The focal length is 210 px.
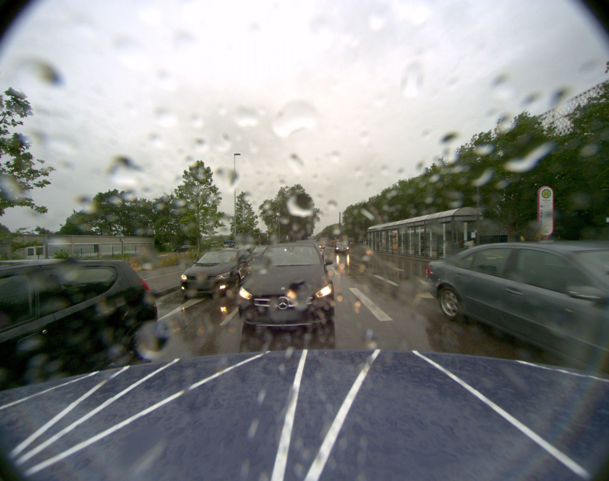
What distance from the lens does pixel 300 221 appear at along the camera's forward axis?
5771 cm

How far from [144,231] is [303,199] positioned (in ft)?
148

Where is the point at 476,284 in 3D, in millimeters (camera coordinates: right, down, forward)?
(2658, 653, 3335)

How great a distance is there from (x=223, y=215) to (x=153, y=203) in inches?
1912

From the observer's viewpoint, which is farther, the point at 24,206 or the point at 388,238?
the point at 388,238

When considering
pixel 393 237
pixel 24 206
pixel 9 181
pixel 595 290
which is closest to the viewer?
pixel 595 290

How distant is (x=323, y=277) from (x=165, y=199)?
220 ft

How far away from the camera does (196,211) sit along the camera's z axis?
715 inches

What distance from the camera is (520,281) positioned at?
13.5 feet

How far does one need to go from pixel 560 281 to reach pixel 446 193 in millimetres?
38708

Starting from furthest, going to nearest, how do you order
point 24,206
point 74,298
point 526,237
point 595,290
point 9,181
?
point 526,237 > point 24,206 > point 9,181 > point 595,290 > point 74,298

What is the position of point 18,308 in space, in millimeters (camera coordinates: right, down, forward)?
(-2445, 559, 1822)

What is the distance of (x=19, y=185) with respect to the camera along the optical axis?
24.2 ft

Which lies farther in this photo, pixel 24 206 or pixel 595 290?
pixel 24 206

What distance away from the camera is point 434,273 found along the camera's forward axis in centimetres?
435

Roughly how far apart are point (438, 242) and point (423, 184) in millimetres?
34121

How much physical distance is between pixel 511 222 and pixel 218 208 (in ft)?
142

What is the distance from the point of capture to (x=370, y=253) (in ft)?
82.3

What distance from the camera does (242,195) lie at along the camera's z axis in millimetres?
30840

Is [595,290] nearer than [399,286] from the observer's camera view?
Yes

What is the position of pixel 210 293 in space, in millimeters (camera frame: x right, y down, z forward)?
(-2684, 1434, 6005)

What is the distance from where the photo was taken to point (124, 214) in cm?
5738

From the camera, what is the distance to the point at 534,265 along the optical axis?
2.66 meters
